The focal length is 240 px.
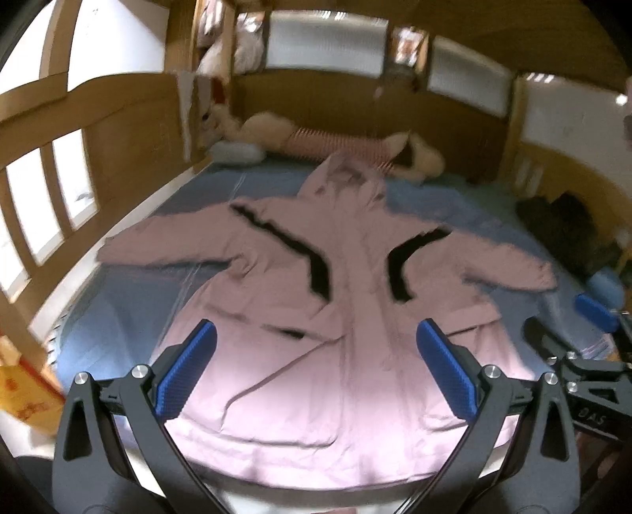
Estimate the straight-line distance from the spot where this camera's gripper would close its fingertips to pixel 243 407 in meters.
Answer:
0.171

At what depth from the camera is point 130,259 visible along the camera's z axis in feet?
1.410

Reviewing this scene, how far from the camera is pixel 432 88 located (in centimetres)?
112.5

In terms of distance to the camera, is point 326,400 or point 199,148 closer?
point 326,400

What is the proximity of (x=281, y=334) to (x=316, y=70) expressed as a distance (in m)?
1.417

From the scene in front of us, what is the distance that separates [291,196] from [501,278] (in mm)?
673

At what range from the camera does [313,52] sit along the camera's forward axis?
3.537 ft

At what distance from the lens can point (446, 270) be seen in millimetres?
455

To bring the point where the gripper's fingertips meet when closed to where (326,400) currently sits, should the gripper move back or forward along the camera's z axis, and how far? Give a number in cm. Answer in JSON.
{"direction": "forward", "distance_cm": 11.0}

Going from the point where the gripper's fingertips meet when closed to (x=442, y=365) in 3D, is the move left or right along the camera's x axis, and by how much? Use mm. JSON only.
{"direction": "right", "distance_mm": 51}

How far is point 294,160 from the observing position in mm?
1137

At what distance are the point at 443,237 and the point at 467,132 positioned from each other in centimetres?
117.0

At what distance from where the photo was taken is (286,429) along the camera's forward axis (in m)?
0.203

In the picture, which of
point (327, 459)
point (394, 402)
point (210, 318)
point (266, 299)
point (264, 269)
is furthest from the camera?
point (264, 269)

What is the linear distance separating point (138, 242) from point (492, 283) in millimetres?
864

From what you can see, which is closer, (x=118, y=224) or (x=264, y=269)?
(x=264, y=269)

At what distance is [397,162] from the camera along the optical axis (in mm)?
1065

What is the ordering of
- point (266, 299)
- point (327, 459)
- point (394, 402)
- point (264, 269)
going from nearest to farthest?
point (327, 459) → point (394, 402) → point (266, 299) → point (264, 269)

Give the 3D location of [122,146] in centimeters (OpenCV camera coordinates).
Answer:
(-55.2, -30.3, 47.9)

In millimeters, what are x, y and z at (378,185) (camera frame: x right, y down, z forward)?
(191, -208, 718)

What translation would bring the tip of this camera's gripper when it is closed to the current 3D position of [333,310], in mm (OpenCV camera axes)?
(26, 51, 227)

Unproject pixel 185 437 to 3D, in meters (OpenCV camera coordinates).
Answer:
(-0.153, 0.217, 0.193)

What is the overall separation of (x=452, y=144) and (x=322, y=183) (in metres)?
1.163

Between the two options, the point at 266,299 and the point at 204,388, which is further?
the point at 266,299

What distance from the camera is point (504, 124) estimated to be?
3.781 ft

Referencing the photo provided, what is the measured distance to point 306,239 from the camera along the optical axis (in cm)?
53.3

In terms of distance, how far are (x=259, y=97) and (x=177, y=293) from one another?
4.113 ft
